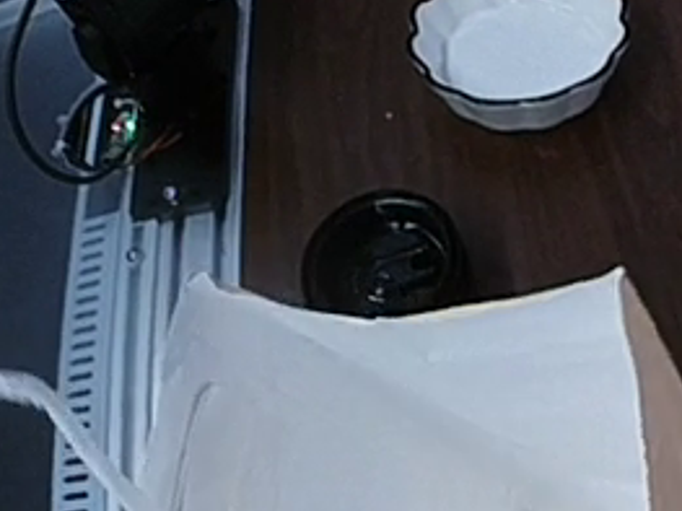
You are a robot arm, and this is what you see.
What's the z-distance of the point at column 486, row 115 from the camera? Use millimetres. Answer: Approximately 530 millimetres.
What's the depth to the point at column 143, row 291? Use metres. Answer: Approximately 0.563 metres.
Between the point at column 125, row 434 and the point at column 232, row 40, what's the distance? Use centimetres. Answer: Approximately 30.3 centimetres.
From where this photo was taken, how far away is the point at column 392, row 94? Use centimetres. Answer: Approximately 58.8 centimetres.
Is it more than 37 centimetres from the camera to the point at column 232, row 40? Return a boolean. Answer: True
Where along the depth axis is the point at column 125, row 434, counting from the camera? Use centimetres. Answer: Approximately 51.5 centimetres.
